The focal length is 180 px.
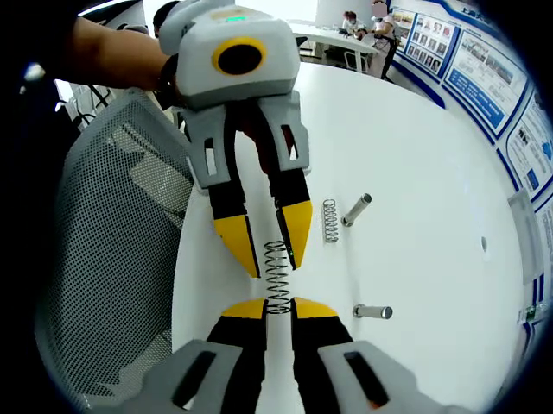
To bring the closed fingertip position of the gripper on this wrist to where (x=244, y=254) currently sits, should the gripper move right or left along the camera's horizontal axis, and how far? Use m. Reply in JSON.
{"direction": "left", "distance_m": 0.028}

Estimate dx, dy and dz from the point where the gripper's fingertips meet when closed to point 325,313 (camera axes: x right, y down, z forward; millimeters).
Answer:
(20, -9, -42)

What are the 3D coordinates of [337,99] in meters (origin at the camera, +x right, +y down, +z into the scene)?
(0.137, -0.271, 0.358)

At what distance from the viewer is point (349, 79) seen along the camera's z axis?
44.3cm

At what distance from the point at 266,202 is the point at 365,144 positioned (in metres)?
0.211

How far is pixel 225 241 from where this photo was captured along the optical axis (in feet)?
0.379

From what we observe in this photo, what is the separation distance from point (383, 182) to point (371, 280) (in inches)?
6.00

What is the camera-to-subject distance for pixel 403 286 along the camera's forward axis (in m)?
0.179

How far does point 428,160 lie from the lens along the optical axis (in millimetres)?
290

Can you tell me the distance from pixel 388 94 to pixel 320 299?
0.634 metres

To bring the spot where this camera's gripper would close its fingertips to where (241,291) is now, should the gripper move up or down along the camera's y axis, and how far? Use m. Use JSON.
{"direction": "down", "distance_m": 0.021}

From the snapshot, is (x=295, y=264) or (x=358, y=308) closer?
(x=295, y=264)

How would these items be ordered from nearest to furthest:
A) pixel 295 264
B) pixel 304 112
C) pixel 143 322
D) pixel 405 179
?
pixel 295 264 → pixel 143 322 → pixel 405 179 → pixel 304 112

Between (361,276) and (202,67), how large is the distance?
0.234 meters

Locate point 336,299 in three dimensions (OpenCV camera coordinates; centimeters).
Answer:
(6.1, 9.3, 17.5)

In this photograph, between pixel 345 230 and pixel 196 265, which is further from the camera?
pixel 345 230

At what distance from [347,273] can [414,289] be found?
0.106m

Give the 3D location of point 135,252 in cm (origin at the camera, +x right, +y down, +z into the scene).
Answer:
(-16.9, 4.5, 16.1)

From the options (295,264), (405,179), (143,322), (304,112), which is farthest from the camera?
(304,112)

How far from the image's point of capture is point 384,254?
19.9 centimetres

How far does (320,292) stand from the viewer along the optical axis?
178 millimetres

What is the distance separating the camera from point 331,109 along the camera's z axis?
33.4 cm

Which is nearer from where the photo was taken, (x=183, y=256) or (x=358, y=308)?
(x=358, y=308)

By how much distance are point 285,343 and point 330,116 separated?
38.1 centimetres

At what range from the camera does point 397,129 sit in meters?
0.326

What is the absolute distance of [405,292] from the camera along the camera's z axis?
0.577ft

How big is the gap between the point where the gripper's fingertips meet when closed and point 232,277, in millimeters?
79
